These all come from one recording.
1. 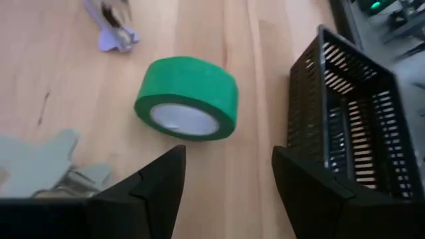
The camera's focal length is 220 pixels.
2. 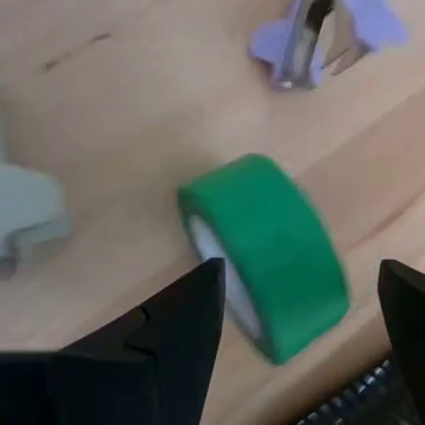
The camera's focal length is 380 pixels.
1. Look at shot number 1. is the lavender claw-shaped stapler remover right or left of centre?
left
